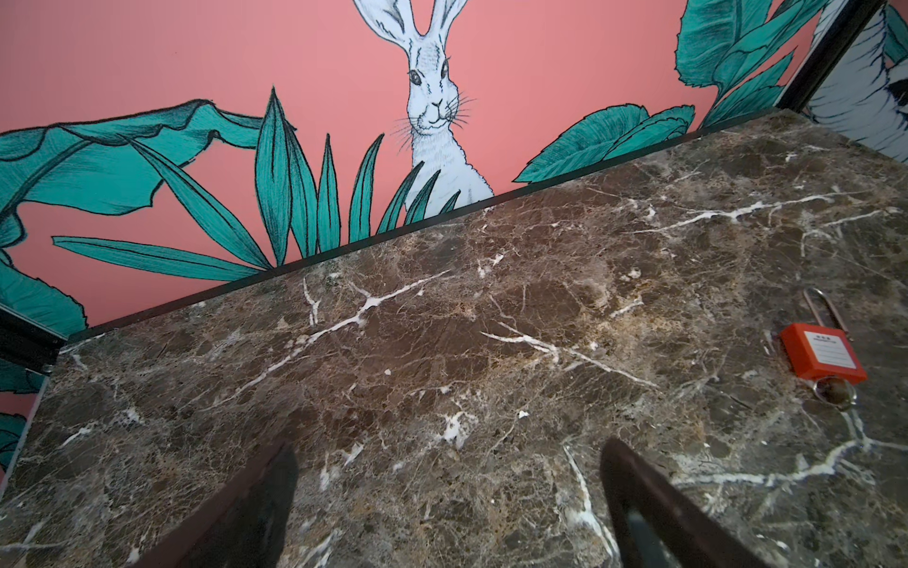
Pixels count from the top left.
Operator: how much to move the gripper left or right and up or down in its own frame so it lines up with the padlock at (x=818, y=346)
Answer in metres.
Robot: 0.340 m right and 0.095 m down
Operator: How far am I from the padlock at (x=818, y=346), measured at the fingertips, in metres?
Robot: 0.389 m
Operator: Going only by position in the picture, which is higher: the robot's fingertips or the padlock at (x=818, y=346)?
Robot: the padlock at (x=818, y=346)
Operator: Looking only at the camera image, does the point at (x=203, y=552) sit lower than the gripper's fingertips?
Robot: yes
